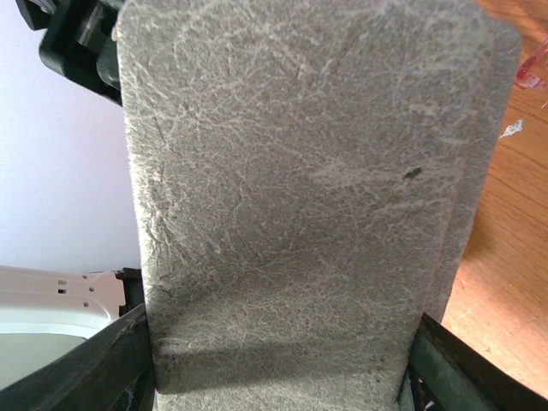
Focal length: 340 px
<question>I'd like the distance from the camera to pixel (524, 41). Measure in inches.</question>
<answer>About 7.4 inches from the camera.</answer>
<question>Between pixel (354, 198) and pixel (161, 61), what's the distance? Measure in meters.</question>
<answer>Approximately 0.046 meters.</answer>
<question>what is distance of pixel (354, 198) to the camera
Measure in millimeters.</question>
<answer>69 millimeters, roughly.</answer>
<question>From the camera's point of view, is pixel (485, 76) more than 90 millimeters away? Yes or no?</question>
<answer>No</answer>
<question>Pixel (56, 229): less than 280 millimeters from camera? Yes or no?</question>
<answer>No</answer>
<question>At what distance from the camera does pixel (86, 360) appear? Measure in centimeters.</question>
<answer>Roughly 6.1 centimeters from the viewpoint.</answer>
